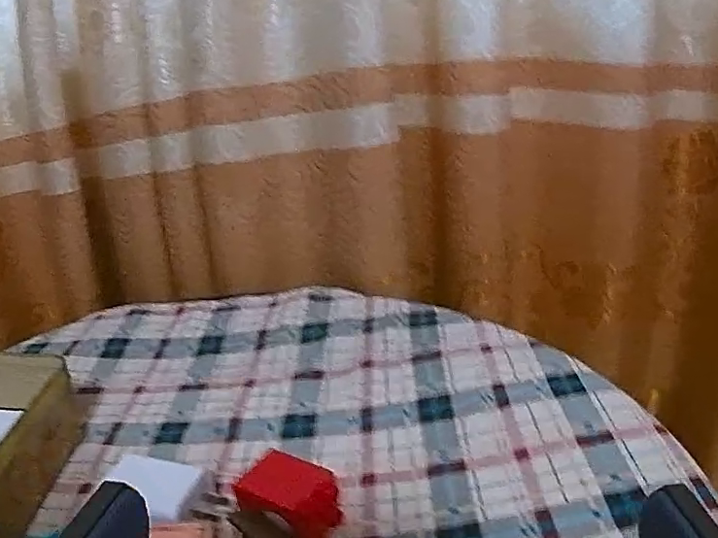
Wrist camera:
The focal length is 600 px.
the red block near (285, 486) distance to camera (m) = 0.260
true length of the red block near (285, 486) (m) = 0.050
